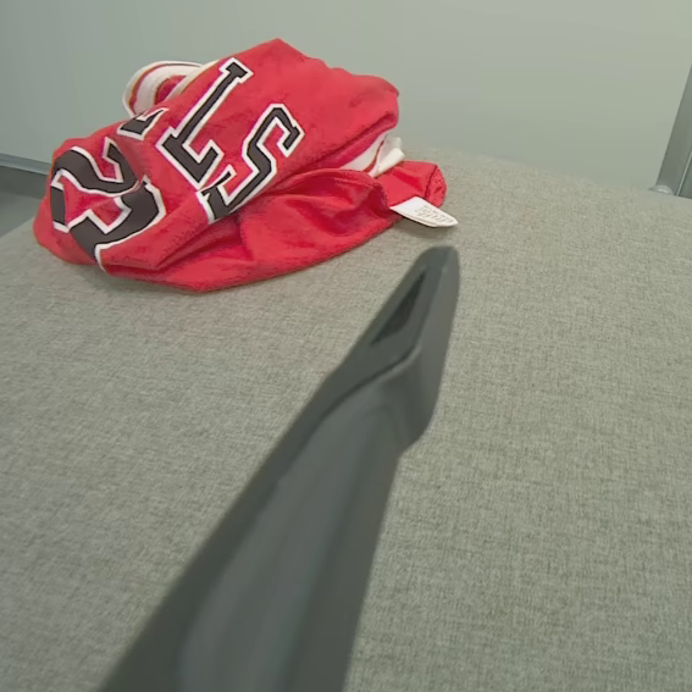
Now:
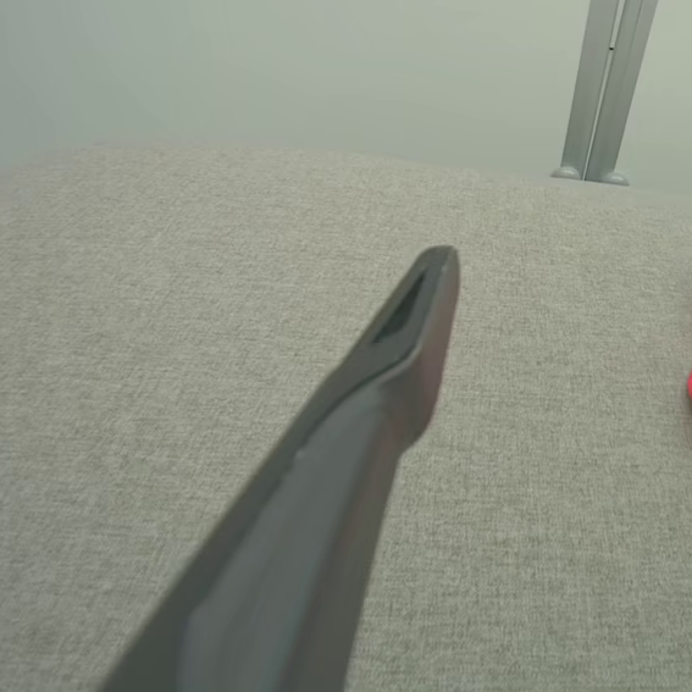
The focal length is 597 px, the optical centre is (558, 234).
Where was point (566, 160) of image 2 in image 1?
[662, 179]
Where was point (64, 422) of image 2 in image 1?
[255, 370]
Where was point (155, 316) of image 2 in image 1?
[325, 285]
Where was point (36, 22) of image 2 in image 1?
[189, 15]
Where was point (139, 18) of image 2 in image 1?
[281, 18]
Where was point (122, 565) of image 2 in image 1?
hidden
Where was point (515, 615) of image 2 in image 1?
[660, 591]
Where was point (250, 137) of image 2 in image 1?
hidden
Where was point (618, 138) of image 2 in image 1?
out of view
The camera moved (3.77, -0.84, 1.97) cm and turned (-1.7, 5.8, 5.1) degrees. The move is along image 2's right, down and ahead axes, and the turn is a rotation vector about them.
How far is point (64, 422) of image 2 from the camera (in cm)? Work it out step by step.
Match in image 1: (255, 370)
Lens distortion: too large to triangulate
Depth by eye ≈ 21.1 cm
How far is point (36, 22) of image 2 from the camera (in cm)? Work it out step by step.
Match in image 1: (189, 15)
Lens distortion: too large to triangulate
Depth by eye ≈ 64.7 cm
